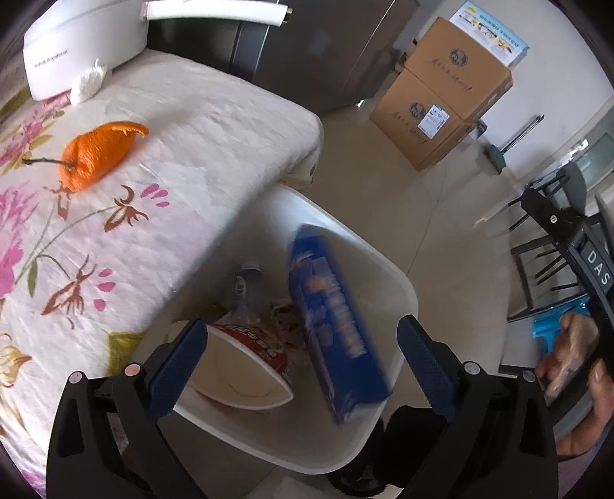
Prompt: depth from camera for the point at <459, 296>
Use cm. Reply in plain English.
Response: As far as I can tell, the point at <459, 296> is 66.3 cm from the camera.

Prompt: The point at <286, 80> — depth, in cm? Reply in plain English.
Response: The distance between the lens and the point at <286, 80> is 40.5 cm.

Prompt: what depth is the white bin located at <399, 276> at
Use cm. Reply in plain English.
Response: From where the picture was taken, the white bin located at <399, 276> is about 24.0 cm away.

Prompt: Along the viewing direction, how far away is the point at <114, 315>, in cm? Reply in plain English.
Response: The distance from the camera to the point at <114, 315> is 9.8 cm.

Prompt: Is the floral tablecloth located at <192, 161> in front of the point at <378, 77>, as seen from the camera?
Response: Yes

Prompt: I need the actual distance from the white bin located at <399, 276> to the floral tablecloth located at <192, 161>, not the on-screen one. Use cm. Reply in plain English.
Response: The Euclidean distance from the white bin located at <399, 276> to the floral tablecloth located at <192, 161> measures 22.7 cm.

Prompt: distance camera the point at <280, 113>
Use cm. Reply in plain English.
Response: In this image, the depth of the point at <280, 113> is roughly 21.1 cm.

